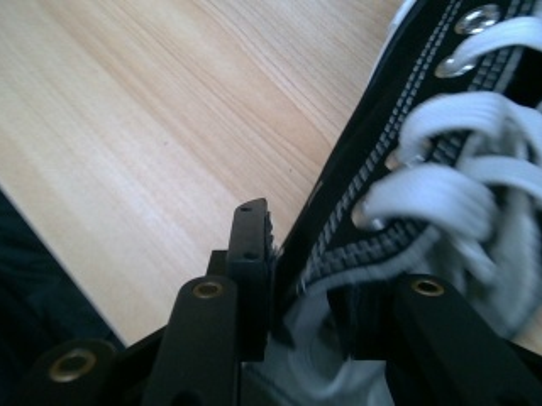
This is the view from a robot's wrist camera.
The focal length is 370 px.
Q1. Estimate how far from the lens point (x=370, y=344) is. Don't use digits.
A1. Eight centimetres.

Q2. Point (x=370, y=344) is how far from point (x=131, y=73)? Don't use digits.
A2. Sixteen centimetres.

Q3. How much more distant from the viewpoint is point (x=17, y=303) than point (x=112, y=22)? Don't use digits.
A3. Five centimetres.

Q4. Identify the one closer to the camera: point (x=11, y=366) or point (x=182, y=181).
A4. Point (x=182, y=181).

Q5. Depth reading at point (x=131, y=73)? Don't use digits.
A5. Eighteen centimetres.

